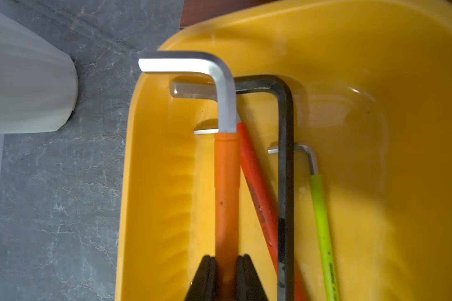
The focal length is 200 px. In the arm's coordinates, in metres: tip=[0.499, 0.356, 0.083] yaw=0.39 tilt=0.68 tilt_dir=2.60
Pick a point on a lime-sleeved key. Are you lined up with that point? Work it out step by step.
Lime-sleeved key: pixel (323, 228)
Going straight down, the gripper lands at: (258, 233)
Offset right in the picture ≈ 0.043 m
Offset up in the picture ≈ 0.010 m
Picture right, in the arm's axes = (cos(yaw), sin(yaw)) = (cos(0.39), sin(0.39)) = (0.925, 0.380)
Picture up, in the arm's axes = (-sin(yaw), cos(yaw)) = (-0.380, 0.925)
Move = offset right · picture right + offset up · picture up = 0.043 · (0.925, 0.380) + 0.010 · (-0.380, 0.925) = (0.036, 0.026) m
New position = tip + move = (0.499, 0.356) + (0.036, 0.026) = (0.535, 0.382) m
Length of the move = √(0.036² + 0.026²) = 0.044 m
Lined up (within 0.02 m)? 0.044 ≥ 0.02, so no
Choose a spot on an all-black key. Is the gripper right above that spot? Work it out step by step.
All-black key: pixel (285, 182)
Going straight down, the gripper lands at: (258, 233)
Offset right in the picture ≈ 0.023 m
Offset up in the picture ≈ 0.038 m
Picture right, in the arm's axes = (cos(yaw), sin(yaw)) = (cos(0.39), sin(0.39)) = (0.925, 0.380)
Picture up, in the arm's axes = (-sin(yaw), cos(yaw)) = (-0.380, 0.925)
Move = offset right · picture right + offset up · picture up = 0.023 · (0.925, 0.380) + 0.038 · (-0.380, 0.925) = (0.007, 0.044) m
New position = tip + move = (0.499, 0.356) + (0.007, 0.044) = (0.506, 0.400) m
Length of the move = √(0.007² + 0.044²) = 0.045 m
Lined up (within 0.02 m)? 0.045 ≥ 0.02, so no
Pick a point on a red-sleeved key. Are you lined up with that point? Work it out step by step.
Red-sleeved key: pixel (257, 197)
Going straight down, the gripper lands at: (258, 233)
Offset right in the picture ≈ 0.002 m
Offset up in the picture ≈ 0.027 m
Picture right, in the arm's axes = (cos(yaw), sin(yaw)) = (cos(0.39), sin(0.39)) = (0.925, 0.380)
Picture up, in the arm's axes = (-sin(yaw), cos(yaw)) = (-0.380, 0.925)
Move = offset right · picture right + offset up · picture up = 0.002 · (0.925, 0.380) + 0.027 · (-0.380, 0.925) = (-0.008, 0.026) m
New position = tip + move = (0.499, 0.356) + (-0.008, 0.026) = (0.491, 0.382) m
Length of the move = √((-0.008)² + 0.026²) = 0.027 m
Lined up (within 0.02 m)? 0.027 ≥ 0.02, so no
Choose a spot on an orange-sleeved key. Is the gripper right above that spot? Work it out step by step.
Orange-sleeved key: pixel (227, 197)
Going straight down, the gripper lands at: (258, 233)
Offset right in the picture ≈ 0.009 m, after correcting for the viewing angle (in raw pixels, the point is left of the landing spot)
Offset up in the picture ≈ 0.034 m
Picture right, in the arm's axes = (cos(yaw), sin(yaw)) = (cos(0.39), sin(0.39)) = (0.925, 0.380)
Picture up, in the arm's axes = (-sin(yaw), cos(yaw)) = (-0.380, 0.925)
Move = offset right · picture right + offset up · picture up = 0.009 · (0.925, 0.380) + 0.034 · (-0.380, 0.925) = (-0.005, 0.035) m
New position = tip + move = (0.499, 0.356) + (-0.005, 0.035) = (0.494, 0.391) m
Length of the move = √((-0.005)² + 0.035²) = 0.035 m
Lined up (within 0.02 m)? 0.035 ≥ 0.02, so no
